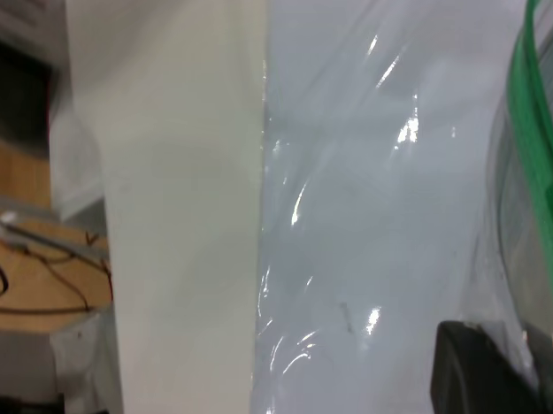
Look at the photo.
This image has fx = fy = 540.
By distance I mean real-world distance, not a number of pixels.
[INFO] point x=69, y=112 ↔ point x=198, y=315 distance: 83 cm.
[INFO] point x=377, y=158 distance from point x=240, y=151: 10 cm.
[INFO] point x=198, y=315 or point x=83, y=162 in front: Point x=198, y=315.
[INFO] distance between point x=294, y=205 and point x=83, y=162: 78 cm.
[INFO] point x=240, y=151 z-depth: 31 cm.
